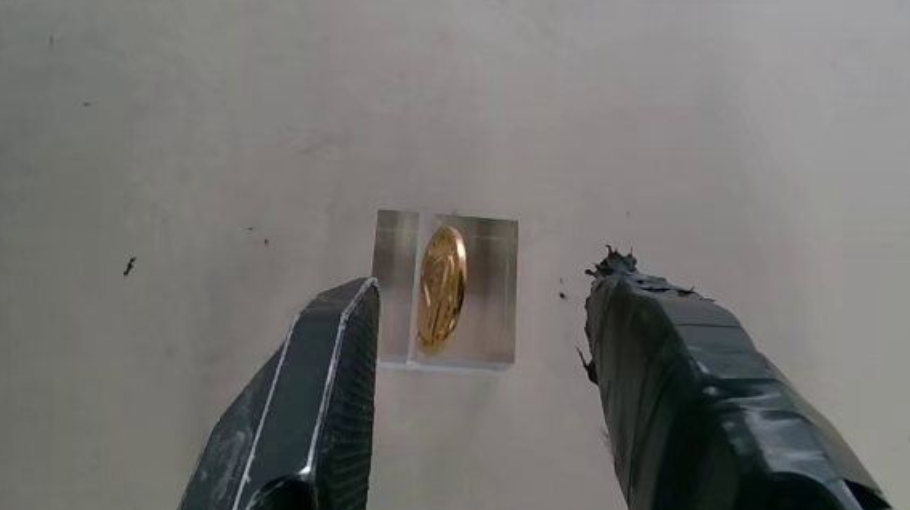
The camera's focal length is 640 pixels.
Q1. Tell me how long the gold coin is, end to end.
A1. close to 2.7 cm

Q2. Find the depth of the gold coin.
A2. The depth is 13.3 cm.

